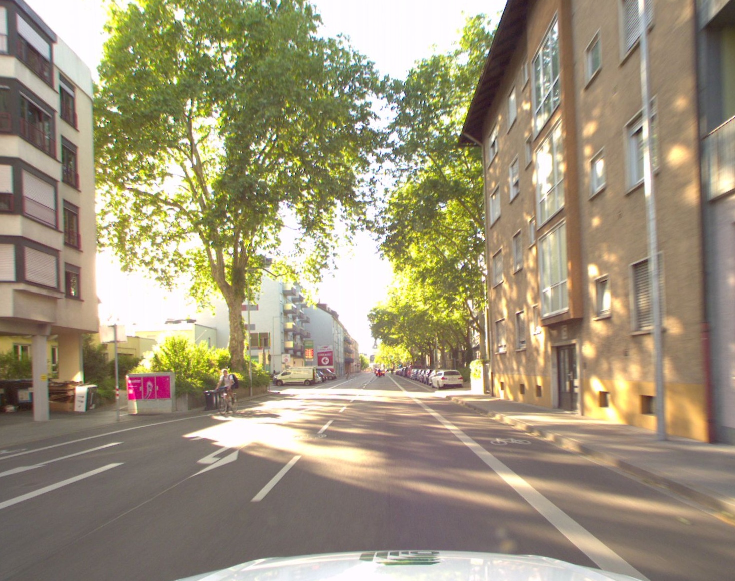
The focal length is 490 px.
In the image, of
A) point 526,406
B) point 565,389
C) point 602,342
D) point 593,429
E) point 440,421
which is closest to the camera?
point 593,429

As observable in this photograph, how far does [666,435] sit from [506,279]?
1232 centimetres

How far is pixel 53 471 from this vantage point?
26.2 ft

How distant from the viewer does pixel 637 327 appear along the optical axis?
33.1 ft

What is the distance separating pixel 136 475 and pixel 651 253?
917 centimetres

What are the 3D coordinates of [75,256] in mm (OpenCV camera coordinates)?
(-12501, -1276, 22165)

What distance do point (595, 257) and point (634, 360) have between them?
9.87 feet

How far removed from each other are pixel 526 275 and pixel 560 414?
20.7 feet

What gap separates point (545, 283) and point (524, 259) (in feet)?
8.64

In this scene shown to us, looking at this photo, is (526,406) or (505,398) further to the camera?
(505,398)

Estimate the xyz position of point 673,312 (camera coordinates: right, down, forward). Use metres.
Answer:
(5.65, 0.41, 8.66)

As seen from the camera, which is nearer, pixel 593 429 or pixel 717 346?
pixel 717 346

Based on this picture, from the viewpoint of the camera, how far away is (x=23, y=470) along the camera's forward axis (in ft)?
27.7

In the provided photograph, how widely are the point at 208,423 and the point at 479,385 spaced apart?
15.2m

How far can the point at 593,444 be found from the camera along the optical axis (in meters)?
7.67

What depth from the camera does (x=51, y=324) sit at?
20.3 meters

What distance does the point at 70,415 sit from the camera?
20.2 meters

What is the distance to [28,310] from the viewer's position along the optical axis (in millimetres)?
17833

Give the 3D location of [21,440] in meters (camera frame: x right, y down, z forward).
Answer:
(-9.54, 4.15, 13.51)

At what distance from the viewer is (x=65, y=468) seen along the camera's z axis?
8.31 meters

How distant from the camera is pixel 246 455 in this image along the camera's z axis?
27.3 feet

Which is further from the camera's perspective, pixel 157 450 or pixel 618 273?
pixel 618 273

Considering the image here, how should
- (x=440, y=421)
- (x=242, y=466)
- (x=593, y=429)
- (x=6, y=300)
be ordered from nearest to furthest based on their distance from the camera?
(x=242, y=466), (x=593, y=429), (x=440, y=421), (x=6, y=300)
